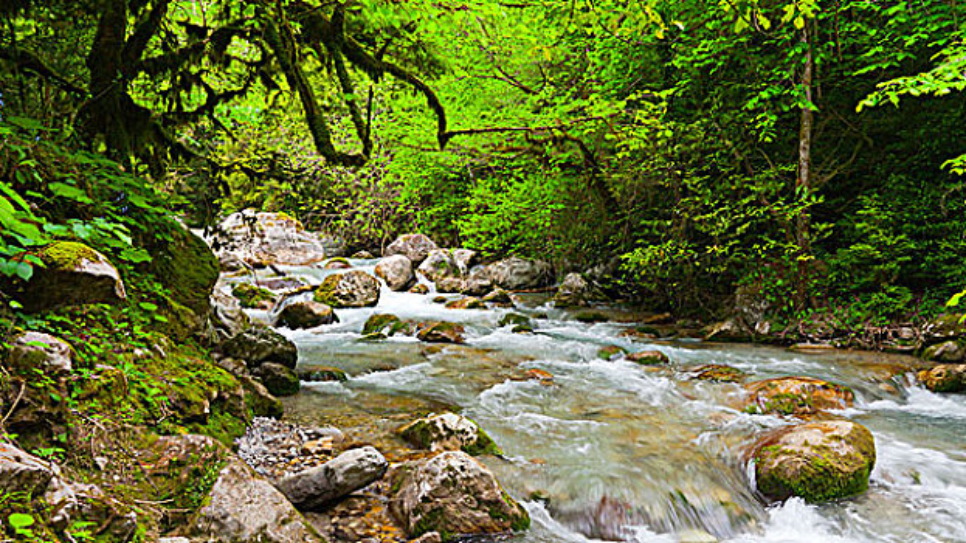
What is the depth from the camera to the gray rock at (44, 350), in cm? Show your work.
Edges: (9, 350), (72, 354)
Physical span across the line of sight ≈ 28.1 cm
Span in pixels = √((72 - 9)² + (354 - 350)²) = 63 px
Focal length ≈ 490 px
Distance = focal length × physical span / span in pixels = 490 × 28.1 / 63 = 218.6 cm
